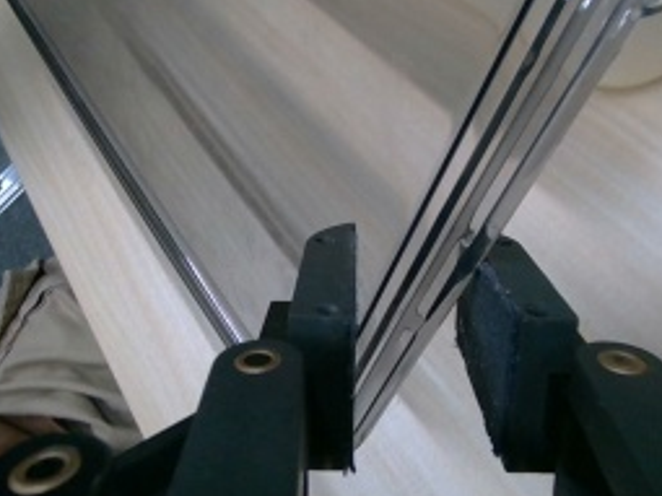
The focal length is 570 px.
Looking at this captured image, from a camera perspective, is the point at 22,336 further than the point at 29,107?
No

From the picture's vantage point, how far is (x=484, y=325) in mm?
89

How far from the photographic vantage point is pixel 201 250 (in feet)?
0.865

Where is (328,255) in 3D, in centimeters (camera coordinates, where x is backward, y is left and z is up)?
(-9.6, 0.0, -0.1)

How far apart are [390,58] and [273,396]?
213 mm

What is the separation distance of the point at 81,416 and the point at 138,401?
0.048 m

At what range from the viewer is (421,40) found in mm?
246

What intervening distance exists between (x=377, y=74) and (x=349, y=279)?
183 mm

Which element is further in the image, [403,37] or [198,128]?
[198,128]

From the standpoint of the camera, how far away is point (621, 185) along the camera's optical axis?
19.2 cm

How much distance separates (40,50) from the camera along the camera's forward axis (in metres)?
0.366

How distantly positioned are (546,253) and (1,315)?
295 mm

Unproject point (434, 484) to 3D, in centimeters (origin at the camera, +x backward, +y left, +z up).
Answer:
(-18.9, -3.5, -8.0)

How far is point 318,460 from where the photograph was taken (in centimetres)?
8.0

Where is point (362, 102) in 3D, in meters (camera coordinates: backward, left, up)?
(-0.249, -0.014, 0.065)

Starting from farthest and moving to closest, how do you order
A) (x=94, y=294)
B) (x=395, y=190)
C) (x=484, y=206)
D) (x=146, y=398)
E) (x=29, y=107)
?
1. (x=29, y=107)
2. (x=94, y=294)
3. (x=146, y=398)
4. (x=395, y=190)
5. (x=484, y=206)

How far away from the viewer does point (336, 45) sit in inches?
10.45

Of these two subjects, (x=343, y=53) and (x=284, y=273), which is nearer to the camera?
(x=284, y=273)

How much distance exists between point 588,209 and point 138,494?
177 mm

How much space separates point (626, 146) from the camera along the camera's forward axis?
0.195 meters

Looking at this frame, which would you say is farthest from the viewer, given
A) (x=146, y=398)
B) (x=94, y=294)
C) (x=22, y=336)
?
(x=22, y=336)

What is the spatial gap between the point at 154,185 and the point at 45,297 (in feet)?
0.320

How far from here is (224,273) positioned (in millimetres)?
254
